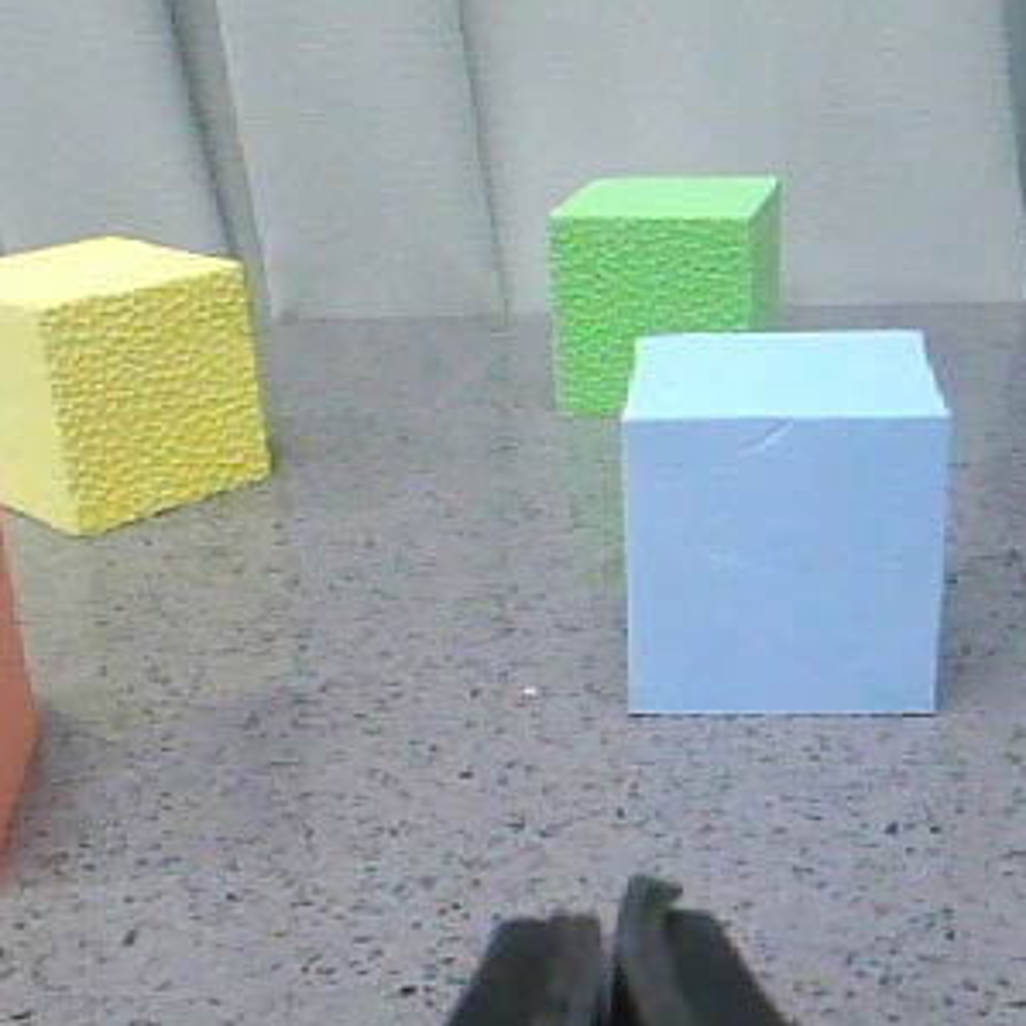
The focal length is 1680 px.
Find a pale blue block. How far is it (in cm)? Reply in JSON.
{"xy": [787, 454], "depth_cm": 30.6}
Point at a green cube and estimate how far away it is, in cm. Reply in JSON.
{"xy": [650, 255], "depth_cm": 48.6}
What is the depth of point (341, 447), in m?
0.493
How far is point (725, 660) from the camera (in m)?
0.325
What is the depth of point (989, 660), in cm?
34.8
